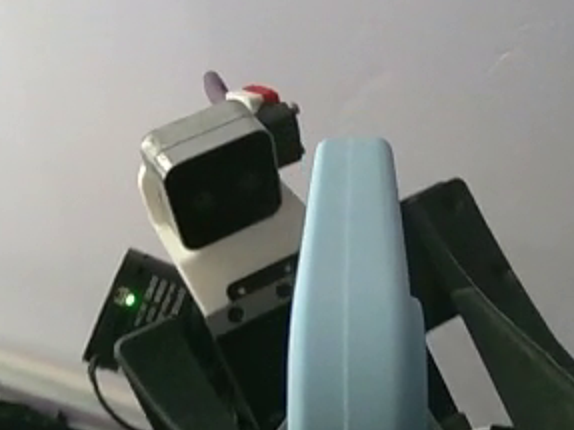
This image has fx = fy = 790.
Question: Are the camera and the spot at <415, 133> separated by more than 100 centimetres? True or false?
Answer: false

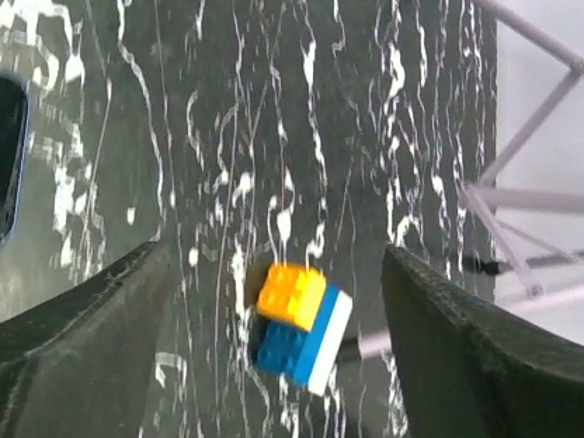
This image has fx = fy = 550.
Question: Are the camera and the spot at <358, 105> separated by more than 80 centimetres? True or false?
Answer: false

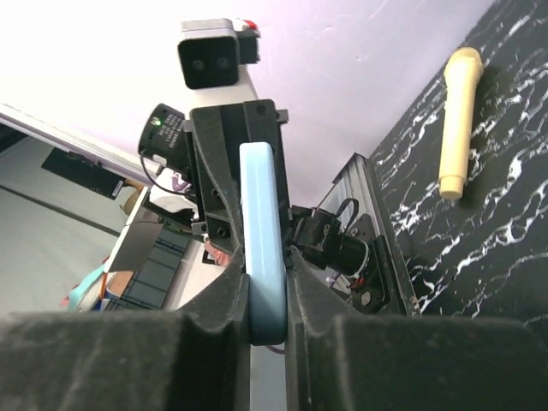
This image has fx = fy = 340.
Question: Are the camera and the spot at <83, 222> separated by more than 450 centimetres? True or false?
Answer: false

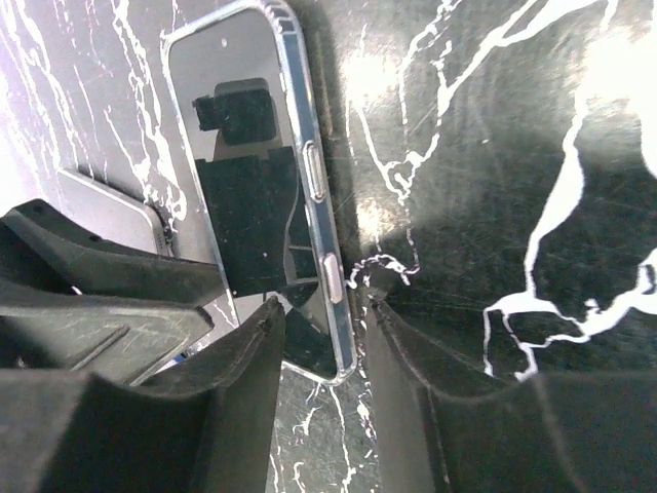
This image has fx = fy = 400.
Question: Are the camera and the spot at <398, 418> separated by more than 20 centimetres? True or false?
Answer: false

